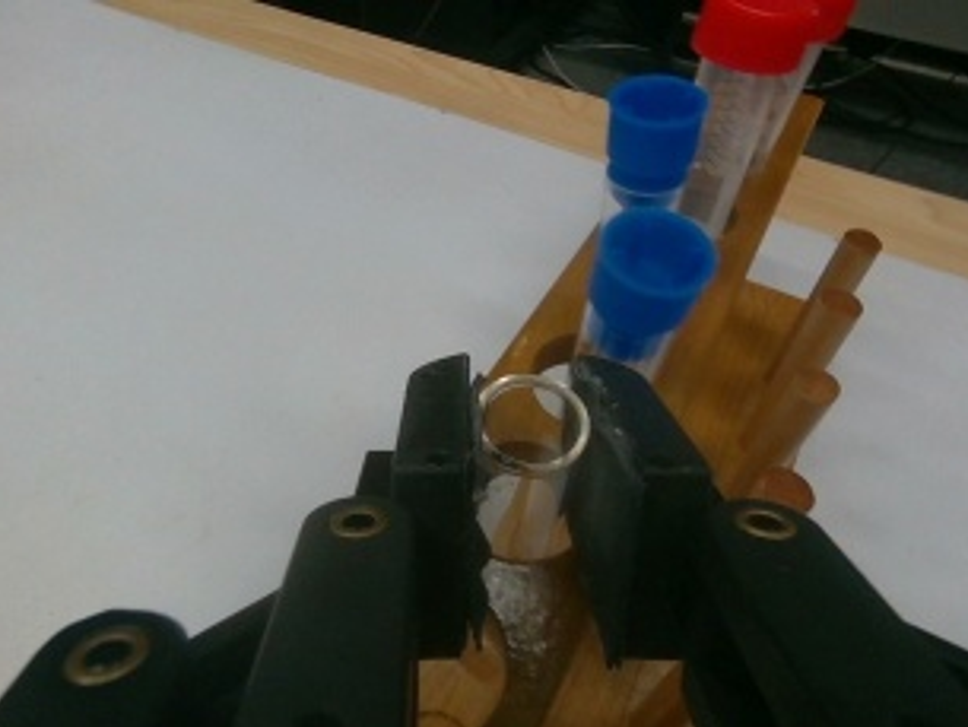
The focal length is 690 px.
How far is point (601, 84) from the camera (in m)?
1.694
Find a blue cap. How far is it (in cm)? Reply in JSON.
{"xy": [658, 103], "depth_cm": 11.8}
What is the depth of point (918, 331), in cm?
25.8
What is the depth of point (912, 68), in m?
1.684
